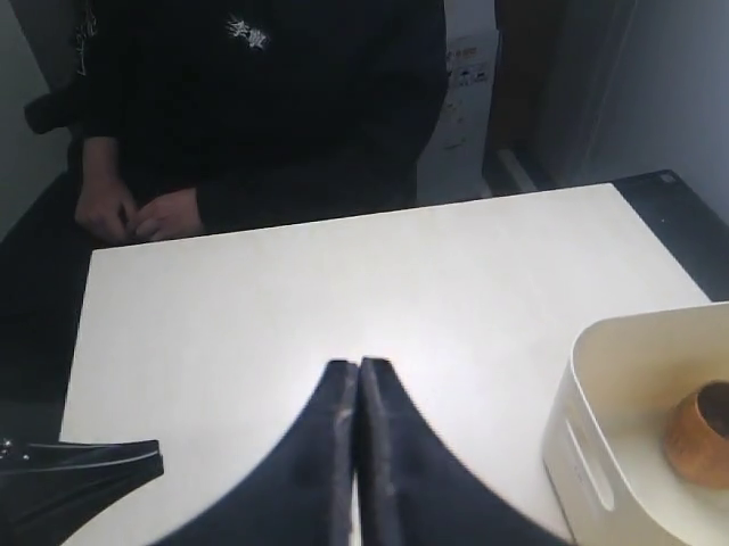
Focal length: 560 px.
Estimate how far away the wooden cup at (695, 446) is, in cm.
50.0
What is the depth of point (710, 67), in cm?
102.5
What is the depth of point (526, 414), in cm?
53.9
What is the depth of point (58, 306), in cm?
75.0
